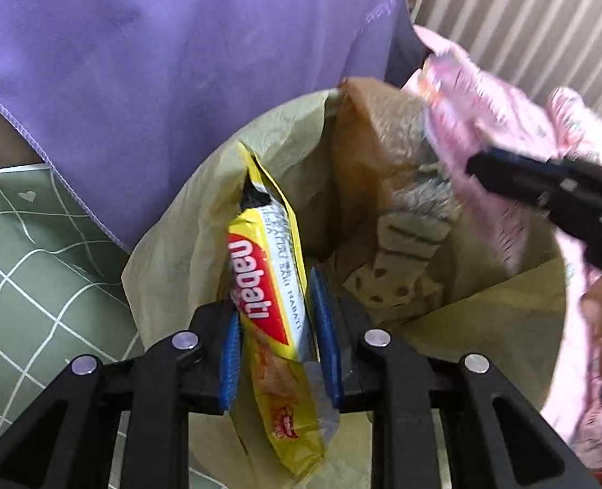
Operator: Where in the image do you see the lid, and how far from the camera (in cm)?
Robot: I'd need a view that shows the lid, and this one doesn't.
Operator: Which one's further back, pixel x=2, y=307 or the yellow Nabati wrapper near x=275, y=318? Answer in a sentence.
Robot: Depth comparison of pixel x=2, y=307 and the yellow Nabati wrapper near x=275, y=318: the farther is pixel x=2, y=307.
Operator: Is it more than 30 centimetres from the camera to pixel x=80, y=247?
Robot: no
